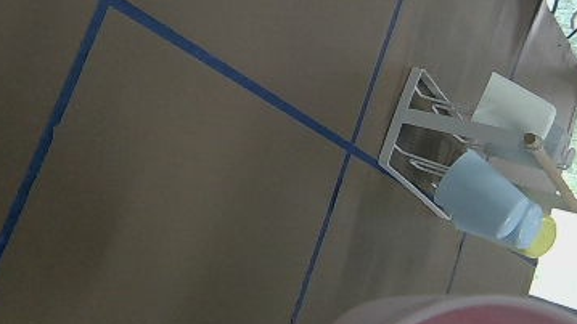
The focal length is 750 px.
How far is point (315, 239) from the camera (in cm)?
81.5
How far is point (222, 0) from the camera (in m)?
0.641
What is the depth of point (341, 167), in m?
0.834
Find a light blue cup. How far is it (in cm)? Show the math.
Pixel: (487, 207)
Edges: (463, 230), (508, 182)
Size in the image = sqrt((508 - 463)^2 + (230 - 182)^2) = 66 px
Actual size ≈ 7.7 cm
Distance from the camera = focal length * actual size / size in the image = 750 * 7.7 / 66 = 87.5 cm
